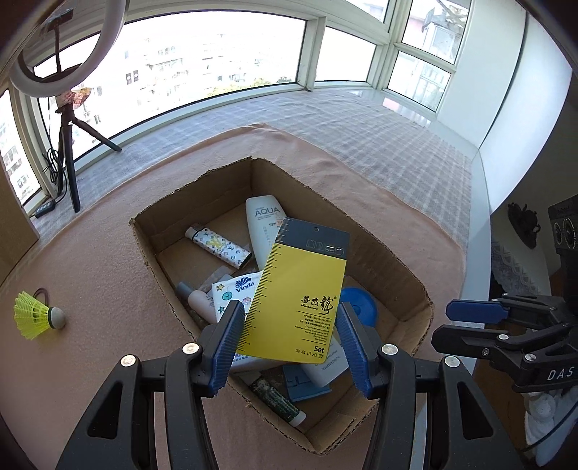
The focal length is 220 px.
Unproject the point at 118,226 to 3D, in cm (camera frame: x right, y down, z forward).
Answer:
(-24.4, -2.8, 24.6)

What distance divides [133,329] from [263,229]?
17.7cm

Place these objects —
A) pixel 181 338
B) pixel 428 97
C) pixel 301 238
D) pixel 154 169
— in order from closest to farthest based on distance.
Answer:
pixel 301 238 → pixel 181 338 → pixel 154 169 → pixel 428 97

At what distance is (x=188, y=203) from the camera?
224mm

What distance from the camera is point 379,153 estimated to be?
0.46 m

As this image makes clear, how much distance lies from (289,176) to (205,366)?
210 millimetres

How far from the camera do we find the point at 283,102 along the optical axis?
23.10 inches

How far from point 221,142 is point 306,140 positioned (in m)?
0.17

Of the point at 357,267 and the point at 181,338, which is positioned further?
the point at 357,267

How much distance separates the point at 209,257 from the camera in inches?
9.17

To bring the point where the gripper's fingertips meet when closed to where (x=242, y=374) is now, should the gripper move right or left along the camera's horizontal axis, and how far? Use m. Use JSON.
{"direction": "left", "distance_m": 0.038}

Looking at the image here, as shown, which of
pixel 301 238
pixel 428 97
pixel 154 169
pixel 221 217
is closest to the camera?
pixel 301 238

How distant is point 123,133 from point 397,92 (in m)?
1.51

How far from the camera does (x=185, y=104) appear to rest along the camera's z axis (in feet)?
1.56

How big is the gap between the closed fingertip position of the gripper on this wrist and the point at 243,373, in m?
0.08

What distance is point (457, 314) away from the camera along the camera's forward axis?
0.14m

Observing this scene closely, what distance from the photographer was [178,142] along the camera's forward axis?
39.1 cm

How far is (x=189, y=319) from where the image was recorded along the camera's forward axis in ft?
0.53

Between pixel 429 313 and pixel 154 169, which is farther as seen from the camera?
pixel 154 169

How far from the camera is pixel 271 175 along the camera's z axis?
9.99 inches

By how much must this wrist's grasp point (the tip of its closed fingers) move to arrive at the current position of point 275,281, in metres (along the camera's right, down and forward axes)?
(-0.008, -0.014, 0.002)

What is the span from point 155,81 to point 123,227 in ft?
1.37

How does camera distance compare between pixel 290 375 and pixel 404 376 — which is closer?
pixel 404 376

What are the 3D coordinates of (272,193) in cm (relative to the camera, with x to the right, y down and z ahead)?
(-2.2, -6.5, 26.7)

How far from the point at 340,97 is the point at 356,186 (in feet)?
2.08

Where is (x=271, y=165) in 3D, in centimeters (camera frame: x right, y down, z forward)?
(-2.1, -9.5, 24.6)

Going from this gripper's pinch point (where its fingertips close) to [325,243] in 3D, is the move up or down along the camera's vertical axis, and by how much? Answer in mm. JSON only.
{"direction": "up", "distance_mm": 37}
